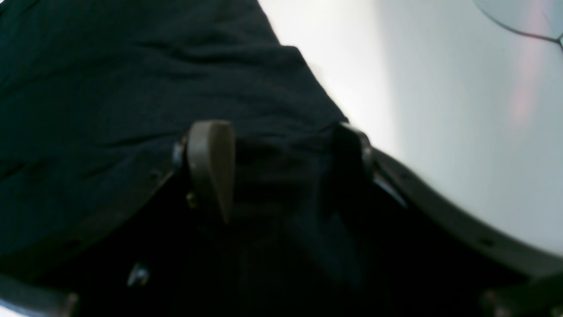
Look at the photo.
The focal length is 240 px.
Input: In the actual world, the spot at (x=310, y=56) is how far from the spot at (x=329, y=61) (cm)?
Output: 1.2 centimeters
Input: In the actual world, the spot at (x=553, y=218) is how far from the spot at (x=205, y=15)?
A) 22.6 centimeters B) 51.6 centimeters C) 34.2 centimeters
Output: A
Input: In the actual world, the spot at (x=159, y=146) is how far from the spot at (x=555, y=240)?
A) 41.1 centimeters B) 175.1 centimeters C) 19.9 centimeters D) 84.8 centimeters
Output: C
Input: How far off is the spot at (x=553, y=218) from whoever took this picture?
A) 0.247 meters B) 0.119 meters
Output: B
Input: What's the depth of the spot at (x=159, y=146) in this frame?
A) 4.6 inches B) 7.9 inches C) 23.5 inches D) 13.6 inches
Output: A
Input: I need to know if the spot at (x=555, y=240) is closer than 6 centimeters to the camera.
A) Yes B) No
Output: B
